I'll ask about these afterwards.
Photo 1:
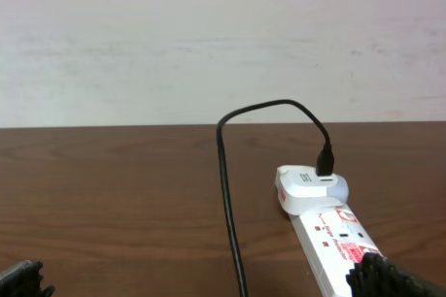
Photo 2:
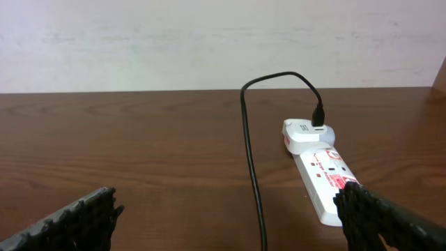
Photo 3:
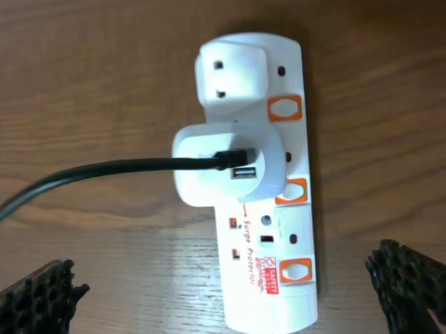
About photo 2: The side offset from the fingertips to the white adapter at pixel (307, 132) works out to 12.4 centimeters to the right.
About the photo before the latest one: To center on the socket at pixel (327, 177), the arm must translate right.
